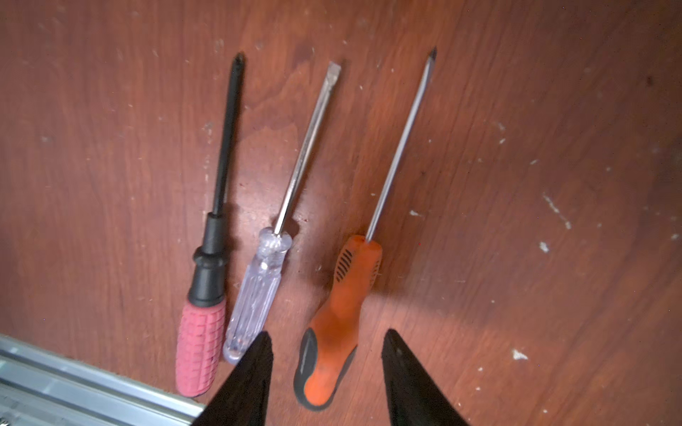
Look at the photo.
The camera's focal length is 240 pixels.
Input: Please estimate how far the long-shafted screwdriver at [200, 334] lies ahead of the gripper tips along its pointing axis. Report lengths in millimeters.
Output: 18
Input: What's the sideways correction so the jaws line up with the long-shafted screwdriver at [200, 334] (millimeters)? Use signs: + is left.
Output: 66
